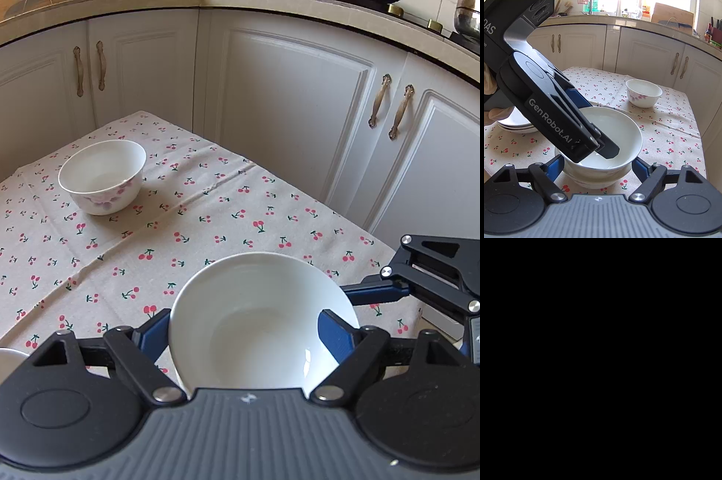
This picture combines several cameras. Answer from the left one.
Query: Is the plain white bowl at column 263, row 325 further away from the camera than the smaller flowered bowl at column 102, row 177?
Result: No.
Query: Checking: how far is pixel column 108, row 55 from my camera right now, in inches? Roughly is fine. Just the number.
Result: 21
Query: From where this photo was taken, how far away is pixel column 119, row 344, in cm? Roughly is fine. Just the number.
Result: 8
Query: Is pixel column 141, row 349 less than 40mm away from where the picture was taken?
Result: No.
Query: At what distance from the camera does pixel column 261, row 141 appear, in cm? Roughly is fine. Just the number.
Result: 82
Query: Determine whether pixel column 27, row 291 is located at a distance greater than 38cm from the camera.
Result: No.
